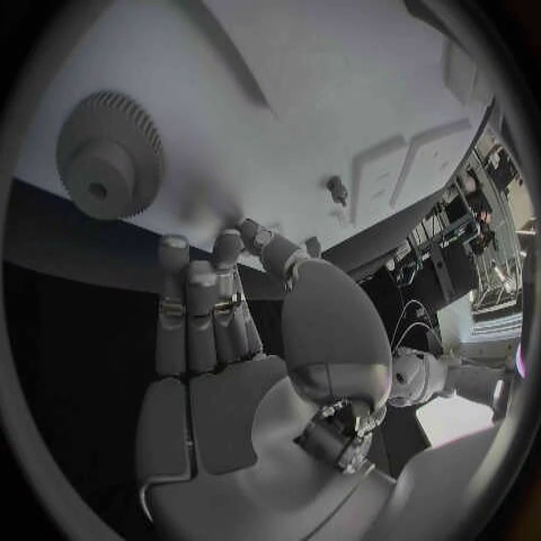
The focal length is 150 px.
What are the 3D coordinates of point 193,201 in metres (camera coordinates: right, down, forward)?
(-0.052, -0.039, 0.096)

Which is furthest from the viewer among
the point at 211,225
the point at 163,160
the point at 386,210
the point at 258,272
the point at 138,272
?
the point at 258,272

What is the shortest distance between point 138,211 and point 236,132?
2.63 inches

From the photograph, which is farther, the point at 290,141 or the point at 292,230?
the point at 292,230

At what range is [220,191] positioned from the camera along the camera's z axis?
9.7 cm

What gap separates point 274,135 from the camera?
0.07 m

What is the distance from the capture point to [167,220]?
0.10m

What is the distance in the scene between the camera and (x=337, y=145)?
0.09m

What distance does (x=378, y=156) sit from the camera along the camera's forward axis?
0.293ft

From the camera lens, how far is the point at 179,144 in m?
0.06

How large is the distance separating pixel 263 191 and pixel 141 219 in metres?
0.10

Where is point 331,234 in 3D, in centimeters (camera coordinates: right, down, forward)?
(10.0, -4.3, 21.7)

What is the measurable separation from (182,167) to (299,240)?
6.30 inches

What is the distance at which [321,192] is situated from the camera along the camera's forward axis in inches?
5.03

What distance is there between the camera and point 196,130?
0.192 feet

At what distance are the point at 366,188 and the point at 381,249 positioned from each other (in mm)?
449

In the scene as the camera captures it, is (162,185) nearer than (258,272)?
Yes

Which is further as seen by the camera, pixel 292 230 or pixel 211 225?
pixel 292 230

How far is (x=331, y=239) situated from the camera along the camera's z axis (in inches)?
9.14

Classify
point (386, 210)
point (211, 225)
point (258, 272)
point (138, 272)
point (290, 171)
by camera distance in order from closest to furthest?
point (290, 171), point (211, 225), point (138, 272), point (386, 210), point (258, 272)

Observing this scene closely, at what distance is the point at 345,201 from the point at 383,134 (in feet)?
0.18

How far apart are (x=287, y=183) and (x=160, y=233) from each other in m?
0.11

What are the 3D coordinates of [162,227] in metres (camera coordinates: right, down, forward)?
(-0.083, -0.028, 0.103)
